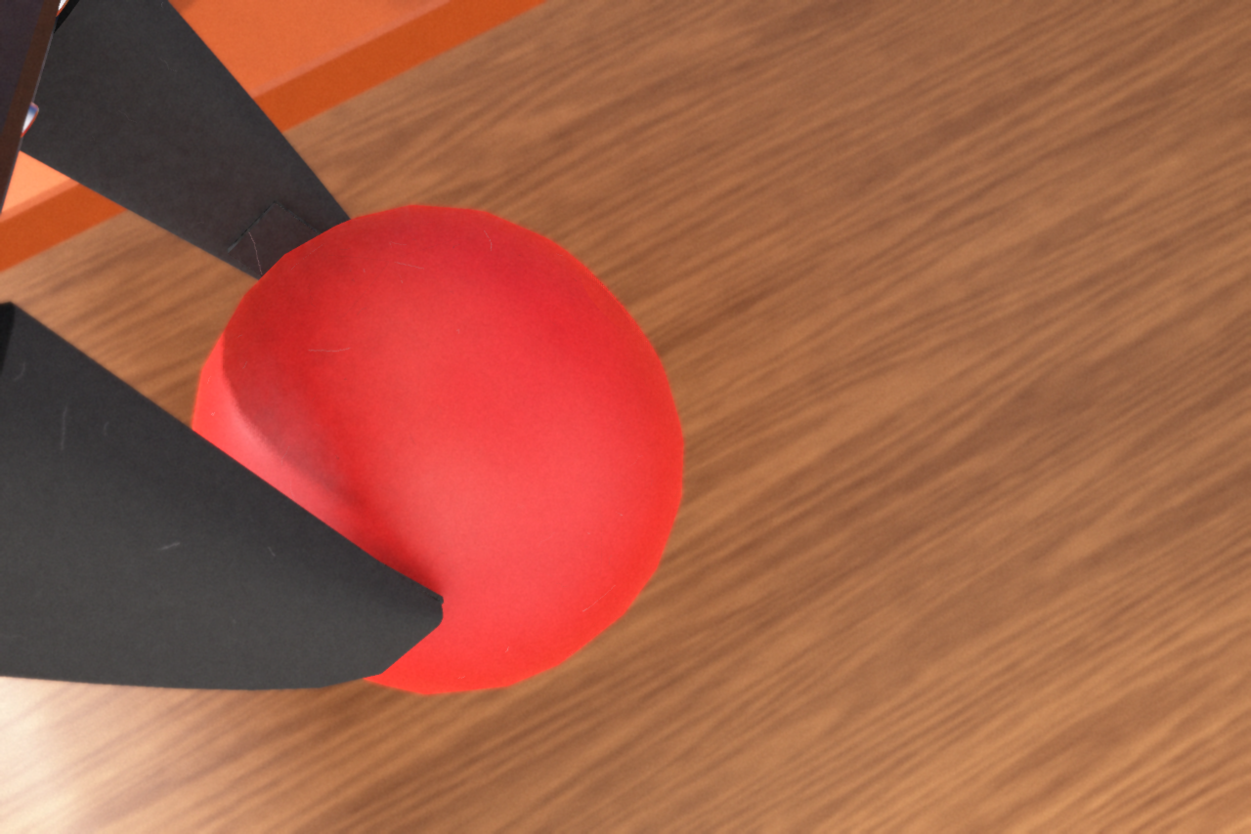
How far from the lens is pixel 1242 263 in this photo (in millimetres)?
1127

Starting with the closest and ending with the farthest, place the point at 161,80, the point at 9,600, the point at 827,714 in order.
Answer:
the point at 9,600, the point at 161,80, the point at 827,714

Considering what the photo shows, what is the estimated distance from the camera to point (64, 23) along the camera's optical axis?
0.617 ft

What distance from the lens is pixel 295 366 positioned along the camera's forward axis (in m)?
0.170

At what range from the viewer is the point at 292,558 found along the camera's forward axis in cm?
14.0

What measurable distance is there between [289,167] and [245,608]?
100 millimetres

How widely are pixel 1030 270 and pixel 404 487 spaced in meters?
1.046

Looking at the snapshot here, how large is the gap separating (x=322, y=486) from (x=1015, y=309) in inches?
40.47

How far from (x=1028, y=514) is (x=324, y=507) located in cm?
96.8

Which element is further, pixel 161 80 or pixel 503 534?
pixel 161 80

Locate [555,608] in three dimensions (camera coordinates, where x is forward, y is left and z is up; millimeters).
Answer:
(178, 9, -26)

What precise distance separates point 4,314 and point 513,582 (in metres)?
0.072

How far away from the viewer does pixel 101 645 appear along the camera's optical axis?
0.129 meters

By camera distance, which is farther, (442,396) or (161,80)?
(161,80)

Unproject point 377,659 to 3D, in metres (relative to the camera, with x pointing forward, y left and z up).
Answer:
(0.162, 0.031, -0.030)

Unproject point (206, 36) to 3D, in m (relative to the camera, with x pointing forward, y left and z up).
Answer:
(0.468, 0.150, 0.136)

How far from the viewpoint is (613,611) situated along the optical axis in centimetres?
19.0

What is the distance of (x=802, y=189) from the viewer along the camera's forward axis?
1.163 m

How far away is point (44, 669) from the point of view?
0.421 feet

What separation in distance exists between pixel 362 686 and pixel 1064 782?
54.6 centimetres

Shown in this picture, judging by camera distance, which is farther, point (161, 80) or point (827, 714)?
point (827, 714)

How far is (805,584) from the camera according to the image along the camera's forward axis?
1.048m

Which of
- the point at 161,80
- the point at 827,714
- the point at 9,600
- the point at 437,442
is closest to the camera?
the point at 9,600
